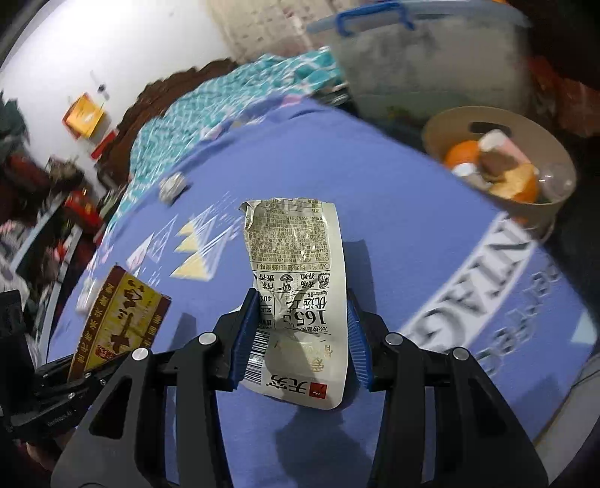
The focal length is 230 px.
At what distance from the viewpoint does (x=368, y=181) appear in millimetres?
197

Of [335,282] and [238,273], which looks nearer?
[335,282]

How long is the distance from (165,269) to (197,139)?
0.63 meters

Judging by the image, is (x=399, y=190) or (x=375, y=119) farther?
(x=375, y=119)

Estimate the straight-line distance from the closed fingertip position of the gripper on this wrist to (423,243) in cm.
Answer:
8.9

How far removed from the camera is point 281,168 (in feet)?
0.92

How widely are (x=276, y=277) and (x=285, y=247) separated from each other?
0.02m

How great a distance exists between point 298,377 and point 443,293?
0.09 m

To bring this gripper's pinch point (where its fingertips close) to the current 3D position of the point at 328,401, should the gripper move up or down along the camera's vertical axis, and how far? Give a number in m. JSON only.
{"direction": "down", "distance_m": 0.044}

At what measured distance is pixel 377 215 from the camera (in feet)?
0.56

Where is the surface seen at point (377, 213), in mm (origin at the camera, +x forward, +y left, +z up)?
(171, -60, 22)

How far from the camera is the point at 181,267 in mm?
241

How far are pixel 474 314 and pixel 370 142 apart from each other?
20.4 cm

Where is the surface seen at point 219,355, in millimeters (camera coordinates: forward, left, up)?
(72, 29, -41)

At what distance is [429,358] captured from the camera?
69mm

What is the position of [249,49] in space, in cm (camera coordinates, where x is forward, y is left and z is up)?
(155.2, 46.0, 176.3)

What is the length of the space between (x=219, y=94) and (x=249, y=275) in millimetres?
1977

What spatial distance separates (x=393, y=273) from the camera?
5.39 inches

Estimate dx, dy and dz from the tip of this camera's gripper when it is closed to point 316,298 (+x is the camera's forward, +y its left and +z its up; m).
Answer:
(-0.013, -0.007, 0.007)

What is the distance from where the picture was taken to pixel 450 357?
0.06m

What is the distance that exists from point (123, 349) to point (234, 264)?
0.423 ft

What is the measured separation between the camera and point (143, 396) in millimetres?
46

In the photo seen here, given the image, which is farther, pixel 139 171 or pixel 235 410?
pixel 139 171

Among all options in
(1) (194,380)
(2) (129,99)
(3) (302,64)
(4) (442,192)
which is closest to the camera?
(1) (194,380)

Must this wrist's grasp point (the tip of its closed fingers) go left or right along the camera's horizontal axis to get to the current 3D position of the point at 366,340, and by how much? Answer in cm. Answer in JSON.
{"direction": "right", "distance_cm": 2.4}

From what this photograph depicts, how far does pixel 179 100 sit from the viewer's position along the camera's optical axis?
162.7 cm

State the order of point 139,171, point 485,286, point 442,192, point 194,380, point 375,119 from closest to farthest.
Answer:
point 194,380 → point 485,286 → point 442,192 → point 375,119 → point 139,171
